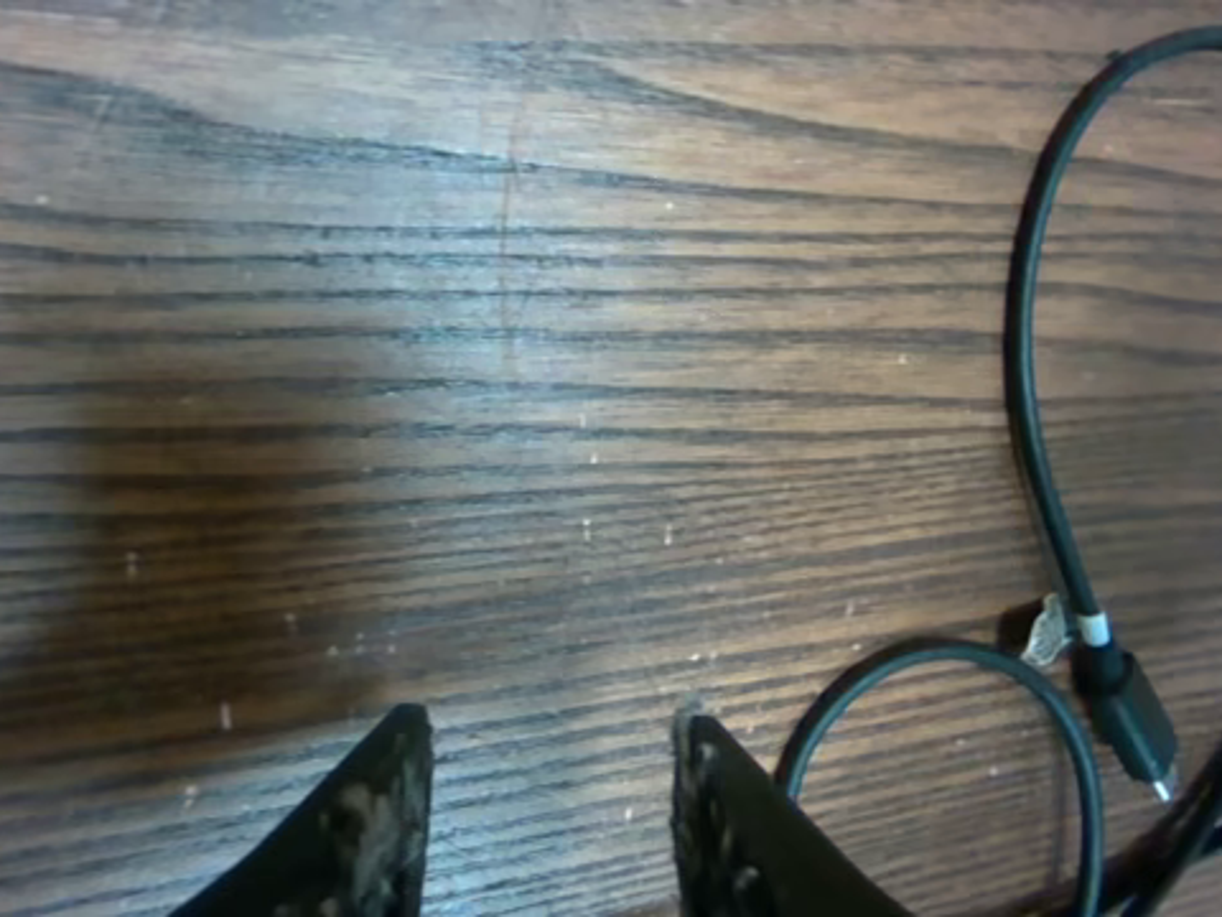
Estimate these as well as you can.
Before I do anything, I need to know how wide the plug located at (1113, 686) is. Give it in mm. 13 mm
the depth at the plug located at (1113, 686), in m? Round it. The camera is 0.14 m from the plug located at (1113, 686).
